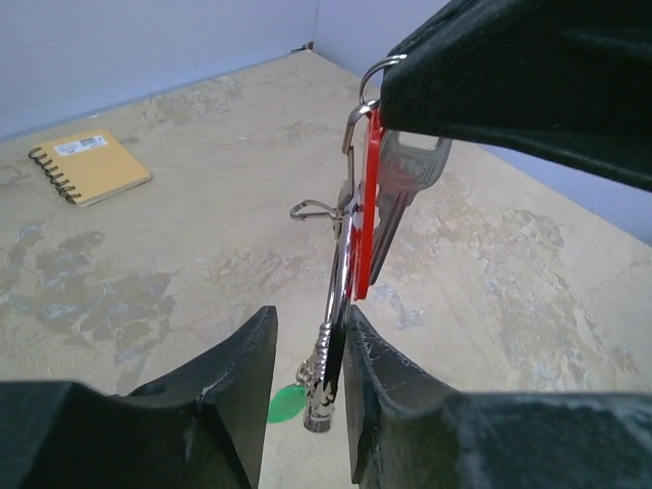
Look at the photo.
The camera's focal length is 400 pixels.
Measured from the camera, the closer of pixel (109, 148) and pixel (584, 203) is pixel (109, 148).
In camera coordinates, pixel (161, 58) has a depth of 560mm.
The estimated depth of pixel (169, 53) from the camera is 566mm.
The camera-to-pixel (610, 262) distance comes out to 496mm.
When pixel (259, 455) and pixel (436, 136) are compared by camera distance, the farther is pixel (259, 455).
